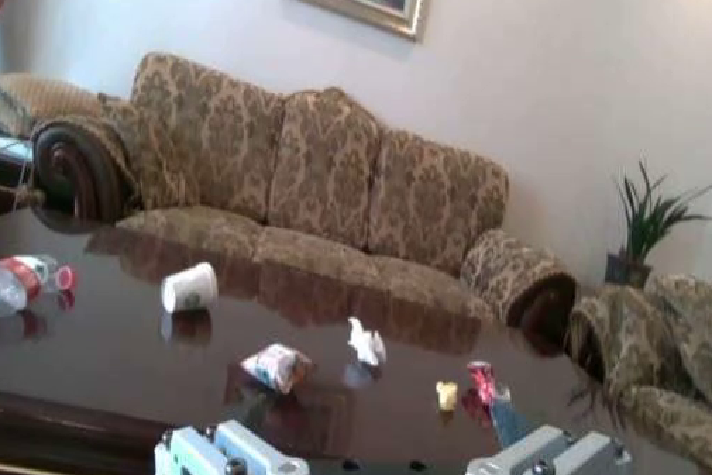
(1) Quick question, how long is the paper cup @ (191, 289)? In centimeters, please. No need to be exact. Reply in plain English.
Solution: I'd guess 12 cm.
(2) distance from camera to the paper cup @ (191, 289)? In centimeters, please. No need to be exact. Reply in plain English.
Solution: The camera is 96 cm from the paper cup @ (191, 289).
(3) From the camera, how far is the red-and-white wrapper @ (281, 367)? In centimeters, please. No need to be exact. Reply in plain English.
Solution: 78 cm.
